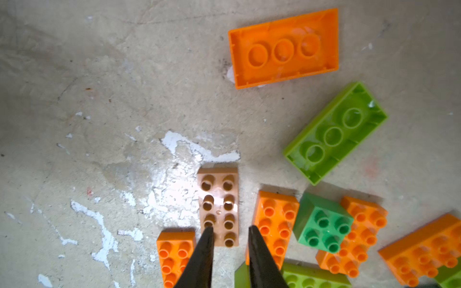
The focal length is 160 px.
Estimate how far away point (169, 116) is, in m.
0.123
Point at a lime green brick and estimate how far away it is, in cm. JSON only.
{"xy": [353, 115], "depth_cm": 10.9}
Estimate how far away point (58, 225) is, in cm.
14.9
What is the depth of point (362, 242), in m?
0.132
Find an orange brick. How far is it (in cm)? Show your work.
Position in the image: (276, 211)
Edges: (252, 223), (290, 234)
Apparent size = √((290 - 252)² + (234 - 223)²) = 40 px
Actual size ≈ 3.2 cm
Depth = focal length × actual size / apparent size = 160 × 3.2 / 40 = 12.8 cm
